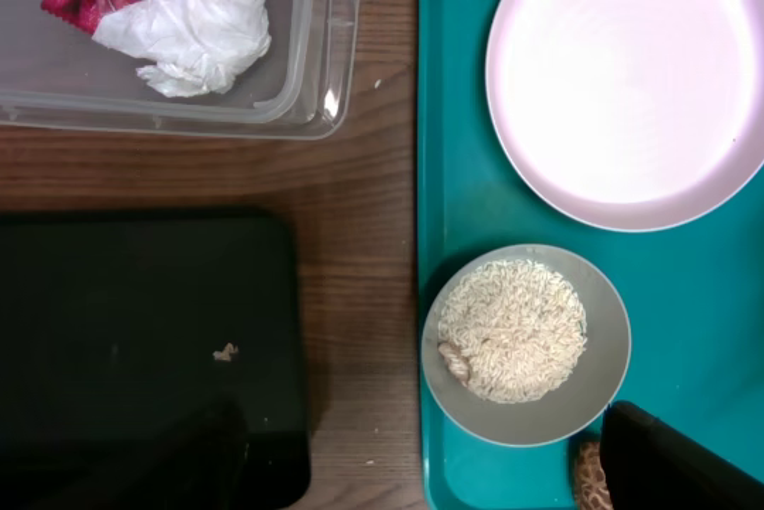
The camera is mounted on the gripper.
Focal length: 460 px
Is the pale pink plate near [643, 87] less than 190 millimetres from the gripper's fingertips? No.
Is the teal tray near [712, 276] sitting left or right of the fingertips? Right.
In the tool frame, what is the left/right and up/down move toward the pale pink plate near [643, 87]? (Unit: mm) 136 millimetres to the right, 42 millimetres up.
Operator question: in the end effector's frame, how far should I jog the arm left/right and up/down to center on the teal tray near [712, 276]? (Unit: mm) 194 millimetres to the right, 76 millimetres down.
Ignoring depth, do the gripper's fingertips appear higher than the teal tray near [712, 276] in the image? No.
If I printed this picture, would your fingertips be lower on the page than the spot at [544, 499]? No.
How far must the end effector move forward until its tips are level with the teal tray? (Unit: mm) 201 millimetres.
